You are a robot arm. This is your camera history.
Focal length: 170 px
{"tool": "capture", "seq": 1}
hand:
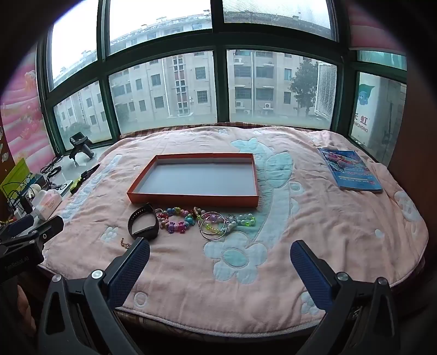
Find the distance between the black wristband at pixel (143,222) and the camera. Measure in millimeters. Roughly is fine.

318 mm.

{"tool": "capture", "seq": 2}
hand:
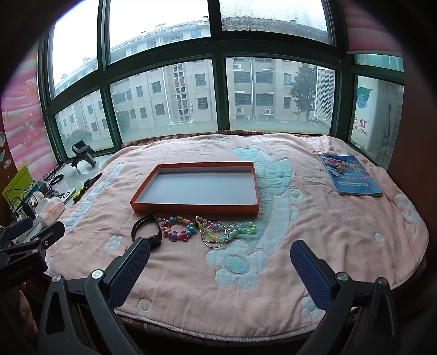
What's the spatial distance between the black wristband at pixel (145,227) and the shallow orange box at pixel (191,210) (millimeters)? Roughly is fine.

111 mm.

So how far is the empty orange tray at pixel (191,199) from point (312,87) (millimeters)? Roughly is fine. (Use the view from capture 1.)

778 mm.

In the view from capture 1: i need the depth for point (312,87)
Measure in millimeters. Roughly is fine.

614 mm.

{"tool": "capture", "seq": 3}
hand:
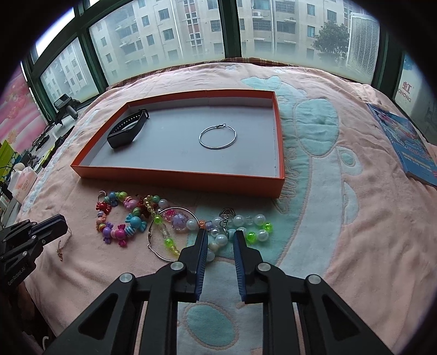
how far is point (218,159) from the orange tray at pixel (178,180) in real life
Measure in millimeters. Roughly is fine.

57 mm.

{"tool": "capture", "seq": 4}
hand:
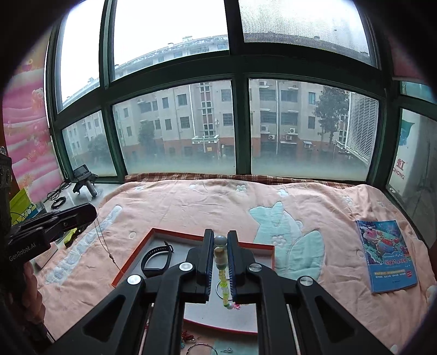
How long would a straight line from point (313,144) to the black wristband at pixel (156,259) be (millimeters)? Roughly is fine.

632 mm.

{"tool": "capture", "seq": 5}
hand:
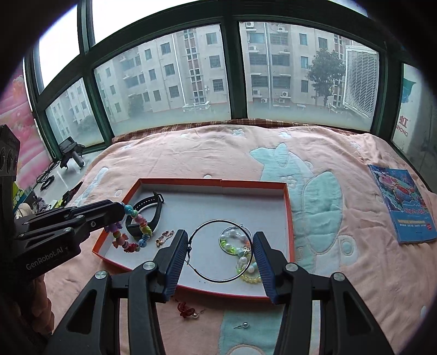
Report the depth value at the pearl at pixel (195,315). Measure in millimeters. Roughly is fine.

157 mm.

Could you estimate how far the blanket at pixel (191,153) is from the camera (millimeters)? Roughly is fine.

447 mm.

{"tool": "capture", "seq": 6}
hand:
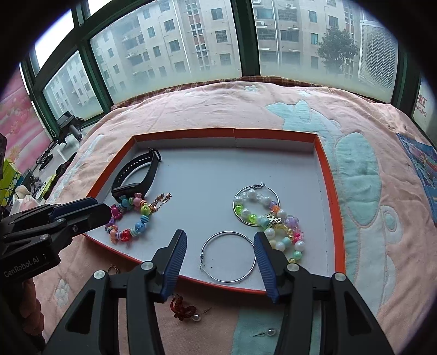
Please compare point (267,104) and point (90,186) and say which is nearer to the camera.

Point (90,186).

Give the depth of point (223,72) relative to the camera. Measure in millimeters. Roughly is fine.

450 mm.

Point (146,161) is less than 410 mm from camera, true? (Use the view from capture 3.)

Yes.

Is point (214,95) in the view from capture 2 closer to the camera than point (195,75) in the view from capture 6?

No.

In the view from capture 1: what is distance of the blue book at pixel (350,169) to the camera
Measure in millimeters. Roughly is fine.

408 mm.

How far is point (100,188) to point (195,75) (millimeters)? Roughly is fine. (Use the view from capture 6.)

475 mm.

